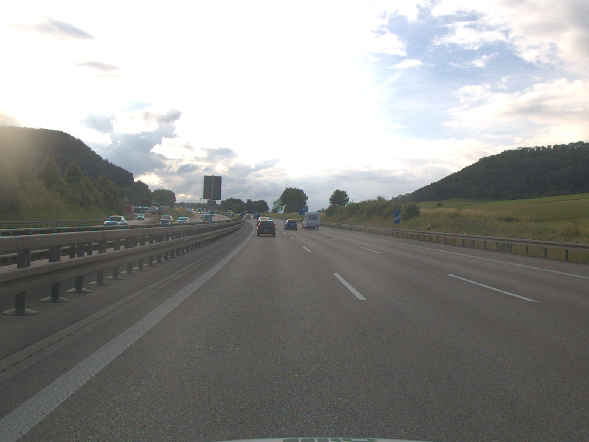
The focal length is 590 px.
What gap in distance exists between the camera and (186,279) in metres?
15.0

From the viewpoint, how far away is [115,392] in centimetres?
521

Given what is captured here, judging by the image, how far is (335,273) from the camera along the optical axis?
17139 millimetres

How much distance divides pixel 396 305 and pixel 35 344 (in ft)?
20.6

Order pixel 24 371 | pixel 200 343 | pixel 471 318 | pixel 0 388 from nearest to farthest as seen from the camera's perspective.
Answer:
pixel 0 388 → pixel 24 371 → pixel 200 343 → pixel 471 318

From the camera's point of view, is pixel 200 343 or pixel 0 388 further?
pixel 200 343

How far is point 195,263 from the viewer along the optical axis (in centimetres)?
1995

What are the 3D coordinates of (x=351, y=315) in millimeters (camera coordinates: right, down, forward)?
(913, 1443, 9569)

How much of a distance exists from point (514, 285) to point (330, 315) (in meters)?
6.97

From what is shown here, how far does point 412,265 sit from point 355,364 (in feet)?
47.2

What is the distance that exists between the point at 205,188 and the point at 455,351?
3666 centimetres

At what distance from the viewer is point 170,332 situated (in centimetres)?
800

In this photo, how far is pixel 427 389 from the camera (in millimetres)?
5392

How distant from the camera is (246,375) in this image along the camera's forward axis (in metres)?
5.83

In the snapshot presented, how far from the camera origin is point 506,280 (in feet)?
51.3

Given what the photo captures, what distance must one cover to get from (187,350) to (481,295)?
7633 millimetres

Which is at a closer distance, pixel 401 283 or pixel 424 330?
pixel 424 330

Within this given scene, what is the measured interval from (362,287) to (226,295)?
3.42 m

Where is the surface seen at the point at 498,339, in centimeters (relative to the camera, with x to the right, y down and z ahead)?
(267, 148, 777)

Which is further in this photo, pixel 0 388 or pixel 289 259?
pixel 289 259

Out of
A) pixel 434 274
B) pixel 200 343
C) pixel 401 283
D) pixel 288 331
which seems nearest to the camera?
pixel 200 343

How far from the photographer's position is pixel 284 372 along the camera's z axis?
5.92 meters

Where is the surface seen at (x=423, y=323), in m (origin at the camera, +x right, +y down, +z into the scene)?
(1.93, 1.47, 8.92)
